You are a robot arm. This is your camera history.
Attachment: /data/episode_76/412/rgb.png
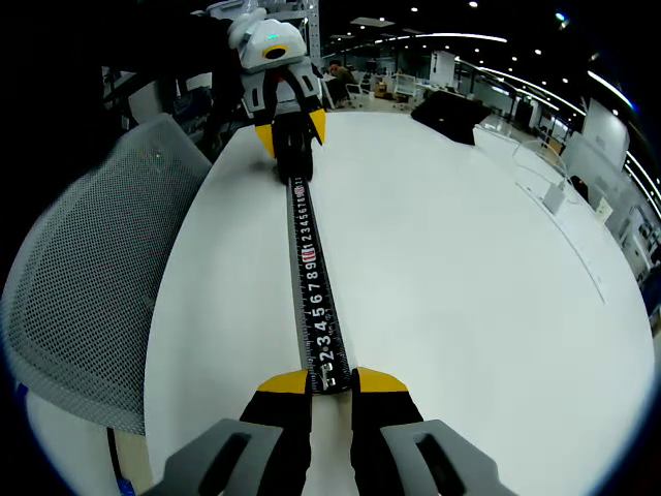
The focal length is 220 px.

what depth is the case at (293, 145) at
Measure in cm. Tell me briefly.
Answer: About 23.6 centimetres from the camera.
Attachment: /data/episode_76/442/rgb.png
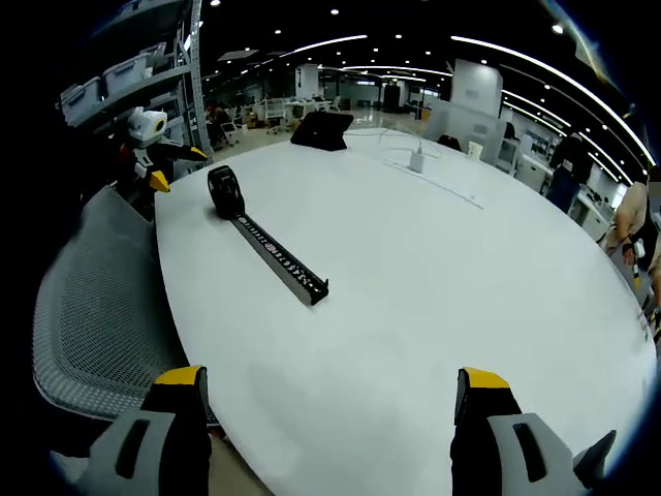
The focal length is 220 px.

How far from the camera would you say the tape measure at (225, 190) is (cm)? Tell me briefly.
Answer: About 32.4 centimetres.
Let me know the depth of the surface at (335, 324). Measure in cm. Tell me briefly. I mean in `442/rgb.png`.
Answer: 21.0 centimetres.
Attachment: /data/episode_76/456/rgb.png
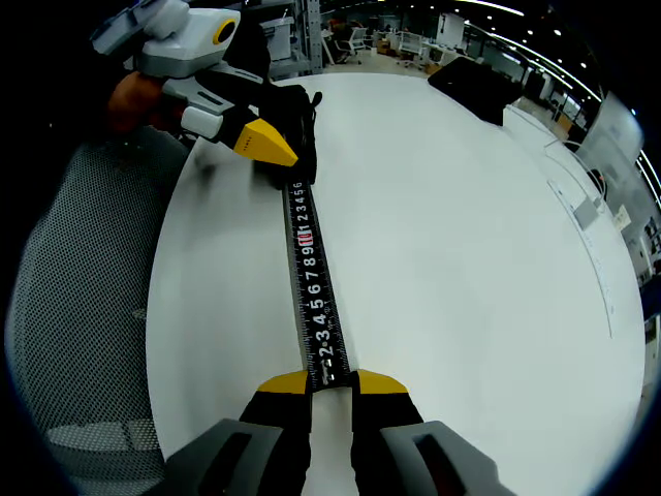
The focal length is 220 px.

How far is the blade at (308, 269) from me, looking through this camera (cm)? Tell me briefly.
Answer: About 13.4 centimetres from the camera.
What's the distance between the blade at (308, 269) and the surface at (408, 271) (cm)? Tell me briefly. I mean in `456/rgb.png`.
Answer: 7.4 centimetres or so.
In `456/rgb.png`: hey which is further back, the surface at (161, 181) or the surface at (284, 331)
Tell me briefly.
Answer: My answer is the surface at (161, 181).
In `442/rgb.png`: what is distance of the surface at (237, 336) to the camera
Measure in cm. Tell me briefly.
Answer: About 19.6 centimetres from the camera.
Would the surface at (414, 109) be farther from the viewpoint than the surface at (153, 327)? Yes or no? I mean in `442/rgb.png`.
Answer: yes
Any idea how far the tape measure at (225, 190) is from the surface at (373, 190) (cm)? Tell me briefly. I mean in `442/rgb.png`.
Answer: It's about 28.3 centimetres.
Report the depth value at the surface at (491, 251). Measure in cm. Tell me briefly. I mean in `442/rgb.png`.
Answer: The camera is 29.7 centimetres from the surface at (491, 251).
